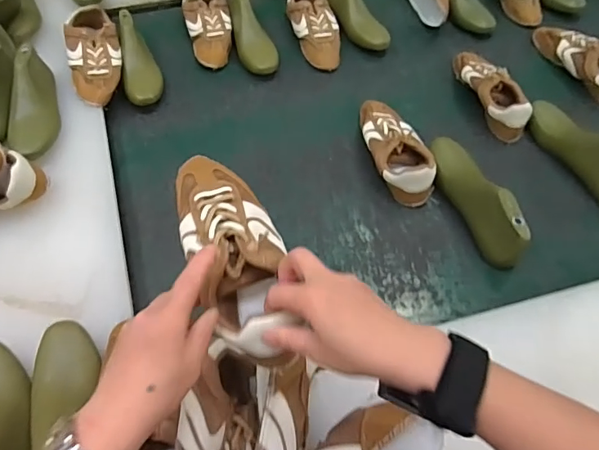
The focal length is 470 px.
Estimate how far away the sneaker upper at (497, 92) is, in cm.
87.5
